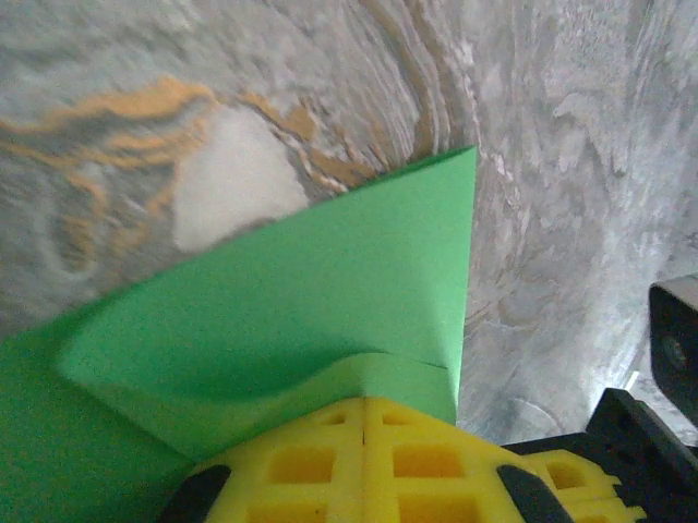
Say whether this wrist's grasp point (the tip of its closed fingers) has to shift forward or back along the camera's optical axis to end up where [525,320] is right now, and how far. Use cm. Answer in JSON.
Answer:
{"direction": "forward", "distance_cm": 7.2}

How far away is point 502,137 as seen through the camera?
4.29 inches

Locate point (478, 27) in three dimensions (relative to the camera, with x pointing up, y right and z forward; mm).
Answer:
(48, 25, 87)

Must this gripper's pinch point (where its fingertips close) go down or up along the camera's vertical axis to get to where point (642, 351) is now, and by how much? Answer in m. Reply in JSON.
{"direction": "down", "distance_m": 0.094}

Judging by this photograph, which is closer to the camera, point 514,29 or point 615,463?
point 514,29

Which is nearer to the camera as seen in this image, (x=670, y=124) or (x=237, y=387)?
(x=237, y=387)

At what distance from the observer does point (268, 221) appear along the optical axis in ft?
0.20

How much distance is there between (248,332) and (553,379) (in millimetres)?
214

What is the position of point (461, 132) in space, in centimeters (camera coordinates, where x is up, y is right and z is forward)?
(2.9, 2.4, 9.4)

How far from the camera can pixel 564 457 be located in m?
0.14

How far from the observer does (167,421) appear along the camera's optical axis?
0.06 meters

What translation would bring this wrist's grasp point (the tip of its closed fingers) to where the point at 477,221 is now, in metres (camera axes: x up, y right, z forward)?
(0.046, 0.031, 0.019)

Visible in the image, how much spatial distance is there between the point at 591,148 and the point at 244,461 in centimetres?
16.8

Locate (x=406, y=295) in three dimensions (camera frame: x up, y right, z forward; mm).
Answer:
(-7, 11, 92)

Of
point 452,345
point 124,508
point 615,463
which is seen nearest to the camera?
point 124,508

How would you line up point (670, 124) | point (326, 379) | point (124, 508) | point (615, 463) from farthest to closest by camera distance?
1. point (670, 124)
2. point (615, 463)
3. point (326, 379)
4. point (124, 508)

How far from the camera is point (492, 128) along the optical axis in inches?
4.08

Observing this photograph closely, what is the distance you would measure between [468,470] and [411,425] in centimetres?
1.4

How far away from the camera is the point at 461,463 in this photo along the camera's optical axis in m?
0.07

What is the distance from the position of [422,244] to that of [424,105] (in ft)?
0.09

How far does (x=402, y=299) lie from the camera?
0.301 ft

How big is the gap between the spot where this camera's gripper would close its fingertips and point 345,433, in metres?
0.02

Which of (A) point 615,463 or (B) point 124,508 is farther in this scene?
(A) point 615,463

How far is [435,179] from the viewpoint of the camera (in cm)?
8.8

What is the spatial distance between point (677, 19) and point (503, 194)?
0.18 meters

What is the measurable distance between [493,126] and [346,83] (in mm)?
52

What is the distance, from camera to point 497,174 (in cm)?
11.3
